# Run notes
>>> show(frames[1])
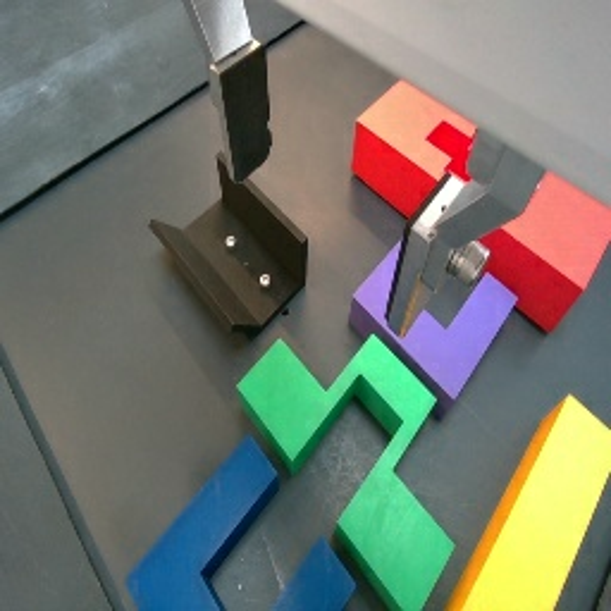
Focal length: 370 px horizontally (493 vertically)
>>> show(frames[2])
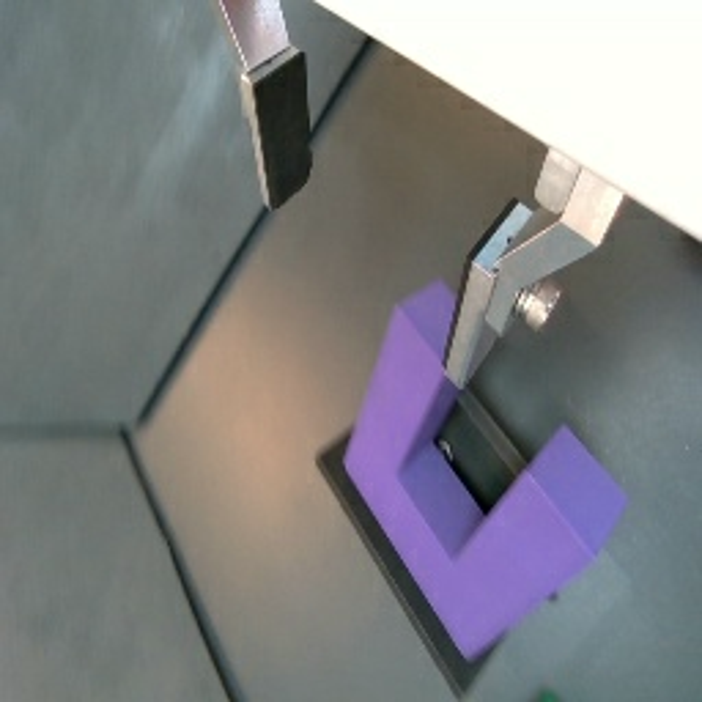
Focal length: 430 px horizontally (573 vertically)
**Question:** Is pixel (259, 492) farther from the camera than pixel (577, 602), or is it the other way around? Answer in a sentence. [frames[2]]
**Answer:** Out of pixel (259, 492) and pixel (577, 602), the one further from the camera is pixel (259, 492).

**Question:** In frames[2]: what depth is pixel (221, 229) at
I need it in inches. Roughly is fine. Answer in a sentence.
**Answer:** From where the picture was taken, pixel (221, 229) is about 13 in away.

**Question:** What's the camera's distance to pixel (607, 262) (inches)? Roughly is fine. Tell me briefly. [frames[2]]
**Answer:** The camera sees pixel (607, 262) at a depth of 9 in.

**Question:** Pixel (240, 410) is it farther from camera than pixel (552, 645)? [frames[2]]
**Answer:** yes

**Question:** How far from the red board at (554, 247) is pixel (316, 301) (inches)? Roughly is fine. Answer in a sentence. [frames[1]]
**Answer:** The distance from pixel (316, 301) to the red board at (554, 247) is 8 in.

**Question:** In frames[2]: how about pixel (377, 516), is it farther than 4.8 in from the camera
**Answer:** yes

